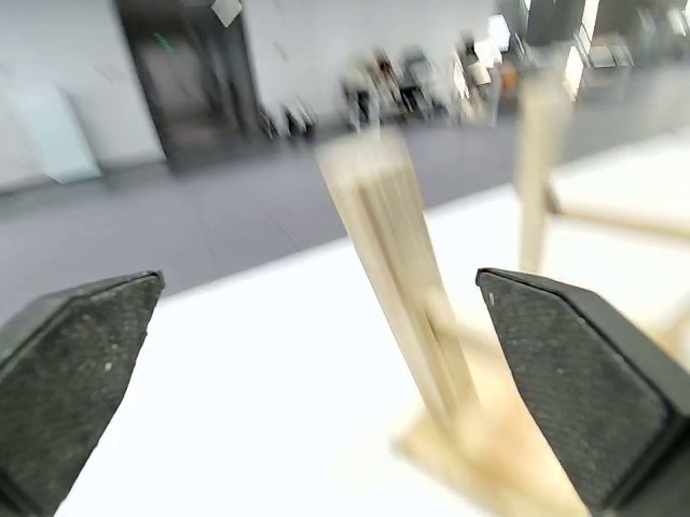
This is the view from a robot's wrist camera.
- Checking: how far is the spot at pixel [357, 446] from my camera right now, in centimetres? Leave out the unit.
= 26.3
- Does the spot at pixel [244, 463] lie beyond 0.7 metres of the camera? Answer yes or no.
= no
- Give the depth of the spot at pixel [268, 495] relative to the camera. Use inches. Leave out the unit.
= 9.5
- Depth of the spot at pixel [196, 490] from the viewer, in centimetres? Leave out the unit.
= 25.4
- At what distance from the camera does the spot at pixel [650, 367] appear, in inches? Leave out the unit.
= 1.9
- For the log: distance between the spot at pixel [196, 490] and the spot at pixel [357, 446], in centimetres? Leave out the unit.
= 12.9
